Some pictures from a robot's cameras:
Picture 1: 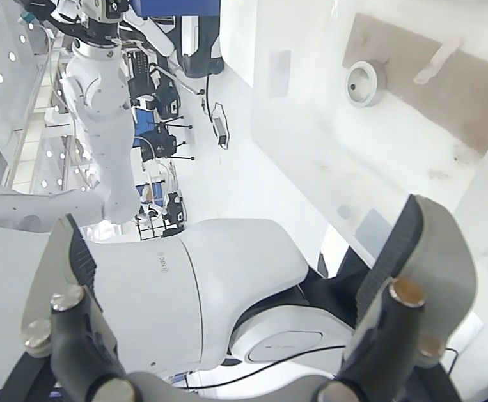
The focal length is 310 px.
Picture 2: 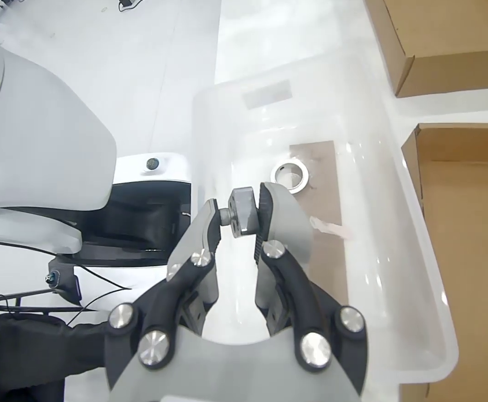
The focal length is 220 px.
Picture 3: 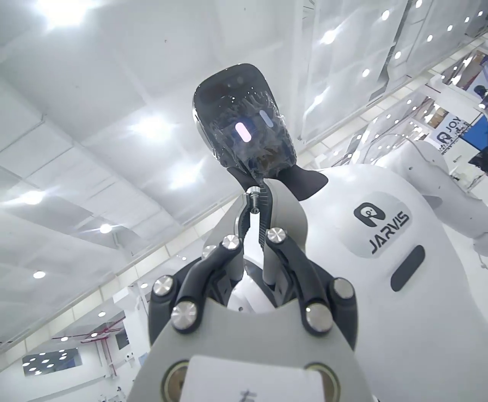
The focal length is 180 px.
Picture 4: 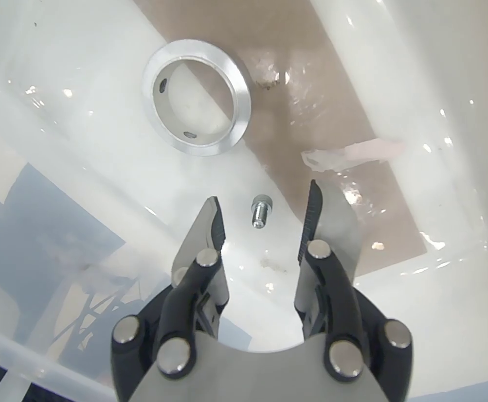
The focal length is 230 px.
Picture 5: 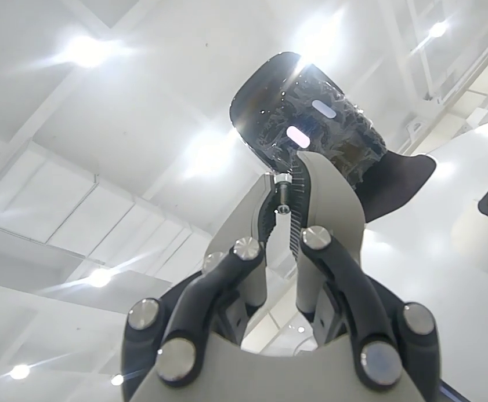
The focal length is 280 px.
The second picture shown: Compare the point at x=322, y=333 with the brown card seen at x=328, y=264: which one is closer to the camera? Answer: The nearer one is the point at x=322, y=333.
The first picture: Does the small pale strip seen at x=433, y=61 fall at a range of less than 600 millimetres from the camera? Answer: yep
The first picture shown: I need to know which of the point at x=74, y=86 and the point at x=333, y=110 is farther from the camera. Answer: Looks like the point at x=74, y=86.
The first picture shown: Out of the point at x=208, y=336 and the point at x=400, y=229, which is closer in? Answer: That's the point at x=400, y=229.
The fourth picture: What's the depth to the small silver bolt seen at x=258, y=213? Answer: About 140 millimetres from the camera.
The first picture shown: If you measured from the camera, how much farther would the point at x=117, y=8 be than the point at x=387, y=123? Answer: Roughly 103 millimetres farther from the camera.
